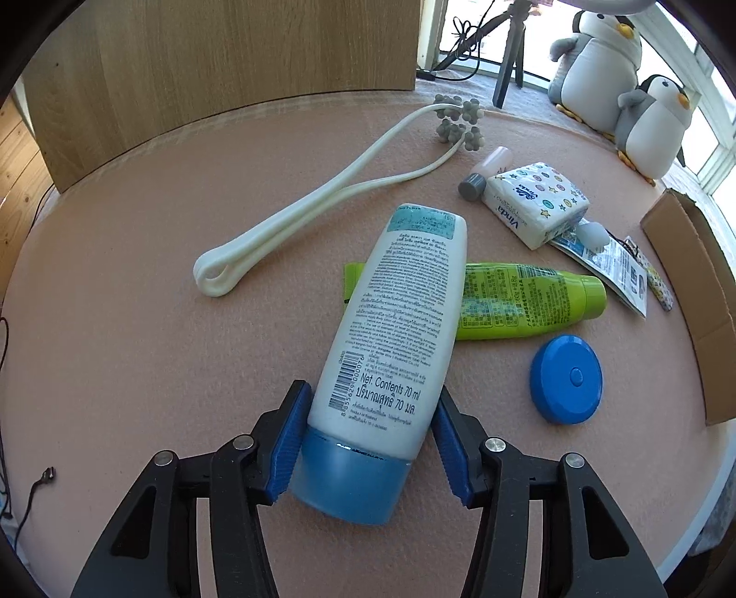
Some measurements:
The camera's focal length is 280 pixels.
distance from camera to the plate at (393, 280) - Not in this picture.
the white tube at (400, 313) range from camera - 4.2 in.
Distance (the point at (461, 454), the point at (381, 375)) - 1.5 in.
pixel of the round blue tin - (566, 378)
